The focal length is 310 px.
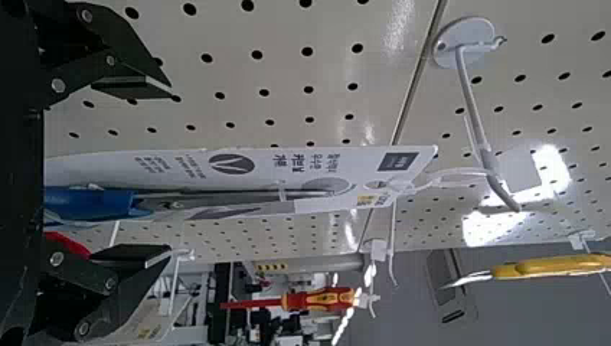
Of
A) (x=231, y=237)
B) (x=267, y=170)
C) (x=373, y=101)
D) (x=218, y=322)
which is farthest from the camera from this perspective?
(x=218, y=322)

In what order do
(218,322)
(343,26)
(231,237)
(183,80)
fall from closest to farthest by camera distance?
(343,26), (183,80), (231,237), (218,322)

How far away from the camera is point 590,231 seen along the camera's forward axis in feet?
1.528

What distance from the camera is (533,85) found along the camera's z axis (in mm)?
212

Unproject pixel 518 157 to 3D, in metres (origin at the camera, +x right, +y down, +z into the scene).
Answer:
(0.095, -0.006, 0.139)

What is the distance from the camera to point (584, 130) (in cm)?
25.8

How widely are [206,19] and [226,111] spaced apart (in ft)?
0.222

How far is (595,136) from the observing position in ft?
0.871

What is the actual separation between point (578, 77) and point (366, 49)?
150 millimetres

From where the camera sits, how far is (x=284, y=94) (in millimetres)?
208

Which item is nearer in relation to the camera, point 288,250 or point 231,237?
point 231,237

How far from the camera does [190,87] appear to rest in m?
0.199

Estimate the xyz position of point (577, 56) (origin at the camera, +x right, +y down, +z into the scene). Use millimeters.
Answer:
(171, -72, 195)

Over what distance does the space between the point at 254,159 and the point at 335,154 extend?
3.0 cm

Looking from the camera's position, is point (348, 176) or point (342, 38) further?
point (342, 38)

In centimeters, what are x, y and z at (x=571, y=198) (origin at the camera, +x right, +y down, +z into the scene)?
(31.6, 3.1, 36.7)

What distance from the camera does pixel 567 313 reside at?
1770mm

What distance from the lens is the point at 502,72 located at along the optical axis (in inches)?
7.94

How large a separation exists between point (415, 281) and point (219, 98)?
256.0 cm

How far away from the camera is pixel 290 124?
0.234m

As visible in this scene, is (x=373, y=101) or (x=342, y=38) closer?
(x=342, y=38)

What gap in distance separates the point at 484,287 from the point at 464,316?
10.52 inches

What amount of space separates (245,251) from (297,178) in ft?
1.213
